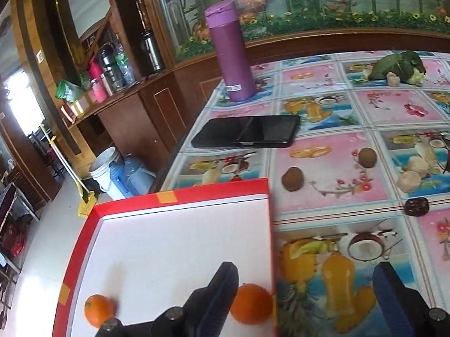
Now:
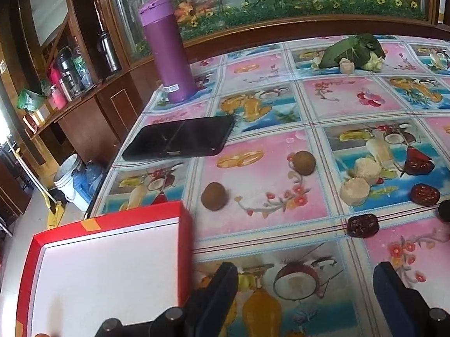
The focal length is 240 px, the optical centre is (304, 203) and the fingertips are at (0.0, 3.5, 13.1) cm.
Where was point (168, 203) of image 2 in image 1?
[255, 181]
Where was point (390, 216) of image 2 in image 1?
[436, 202]
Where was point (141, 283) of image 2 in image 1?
[225, 248]
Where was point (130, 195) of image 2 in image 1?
[203, 177]
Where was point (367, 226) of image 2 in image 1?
[421, 206]
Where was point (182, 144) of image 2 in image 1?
[255, 136]
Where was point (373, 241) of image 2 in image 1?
[425, 220]
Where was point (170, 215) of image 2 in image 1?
[257, 191]
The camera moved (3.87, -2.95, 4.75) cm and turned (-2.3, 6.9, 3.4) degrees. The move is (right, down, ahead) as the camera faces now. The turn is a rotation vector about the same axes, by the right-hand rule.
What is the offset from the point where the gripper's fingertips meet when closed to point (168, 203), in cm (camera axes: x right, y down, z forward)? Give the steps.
Same point in image 1: (255, 181)
Lens distortion: too large to triangulate
Depth by eye ≈ 18.8 cm
Right of the camera ≈ -12.1 cm
Down from the camera ≈ 0.1 cm
Offset = (right, down, depth) - fingertips = (-12.1, 0.1, 18.8) - (0.0, 3.5, 13.1) = (-12.1, -3.4, 5.7) cm
If I closed now, would that point be between the fingertips? no
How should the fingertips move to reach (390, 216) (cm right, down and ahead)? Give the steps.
Same point in image 1: (436, 202)
Lens distortion: significant, but it mostly cancels in the depth
Corrected for the turn = (436, 202) rotated by (2.3, -6.9, -3.4) degrees = (400, 186)
Parallax in y = 186 - 216 = -30 px
Pixels from centre = 186 - 203 = -17 px
Depth = (focal length × move down - pixels from centre × move ahead) / parallax = (240 × (-2.95) - (-17) × 4.75) / (-30) = (-708 - (-80.75)) / (-30) = -627.25 / (-30) = 20.9 cm
Right of the camera ≈ 7.8 cm
Down from the camera ≈ 1.2 cm
Offset = (right, down, depth) - fingertips = (7.8, 1.2, 20.9) - (0.0, 3.5, 13.1) = (7.8, -2.3, 7.8) cm
If I closed now, would that point be between the fingertips? no
